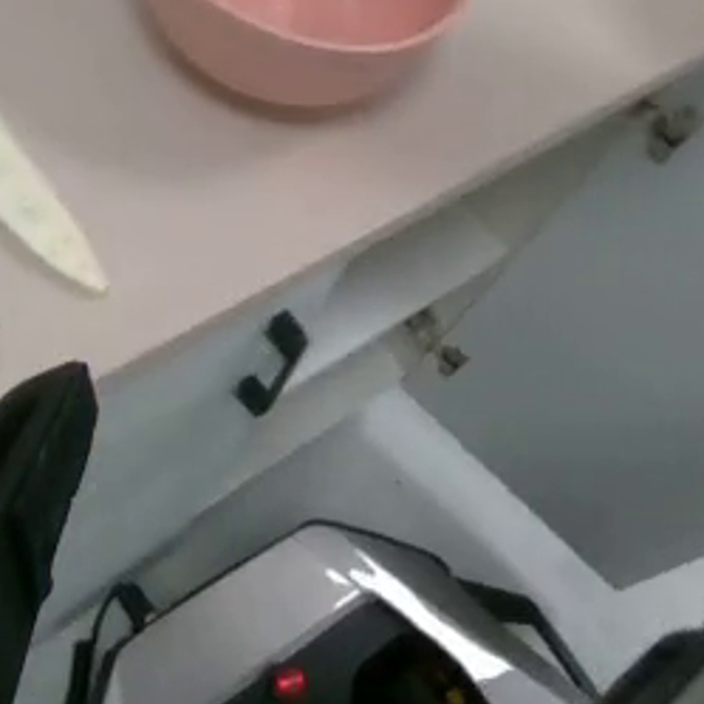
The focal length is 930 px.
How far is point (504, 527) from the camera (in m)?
1.281
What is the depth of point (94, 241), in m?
0.360
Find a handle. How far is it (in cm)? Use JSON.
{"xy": [258, 394], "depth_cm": 55.4}
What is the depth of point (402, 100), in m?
0.449
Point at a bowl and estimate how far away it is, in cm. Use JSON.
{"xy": [301, 9], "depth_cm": 43.6}
